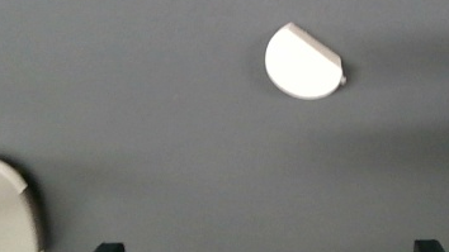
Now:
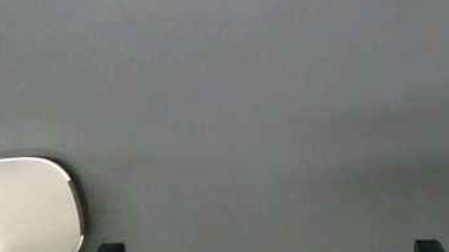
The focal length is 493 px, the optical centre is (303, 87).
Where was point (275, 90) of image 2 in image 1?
[286, 106]
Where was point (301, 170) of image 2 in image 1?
[310, 208]
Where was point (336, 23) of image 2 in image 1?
[376, 26]
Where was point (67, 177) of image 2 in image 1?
[20, 187]
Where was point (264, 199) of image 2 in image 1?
[261, 236]
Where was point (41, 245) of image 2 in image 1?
out of view
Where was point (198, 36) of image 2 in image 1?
[189, 25]
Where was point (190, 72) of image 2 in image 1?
[177, 72]
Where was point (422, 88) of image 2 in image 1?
out of view
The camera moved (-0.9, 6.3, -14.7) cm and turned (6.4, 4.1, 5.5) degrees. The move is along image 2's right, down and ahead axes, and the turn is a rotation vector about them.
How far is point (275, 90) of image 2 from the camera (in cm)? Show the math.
Match in image 1: (286, 106)
Lens distortion: small
With the camera's turn undone = (286, 106) rotated by (-6.4, -4.1, -5.5) degrees = (255, 165)
Disparity in y = 165 - 90 = 75 px
Pixels from centre = 165 - 87 = 78 px
Depth = (focal length * move down - pixels from centre * move ahead) / disparity = (493 * 6.3 - 78 * (-14.7)) / 75 = (3105.9 - (-1146.6)) / 75 = 4252.5 / 75 = 56.7 cm
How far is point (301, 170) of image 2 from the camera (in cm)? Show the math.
Match in image 1: (310, 208)
Lens distortion: small
With the camera's turn undone = (310, 208) rotated by (-6.4, -4.1, -5.5) degrees = (289, 269)
Disparity in y = 269 - 170 = 99 px
Pixels from centre = 269 - 87 = 182 px
Depth = (focal length * move down - pixels from centre * move ahead) / disparity = (493 * 6.3 - 182 * (-14.7)) / 99 = (3105.9 - (-2675.4)) / 99 = 5781.3 / 99 = 58.4 cm
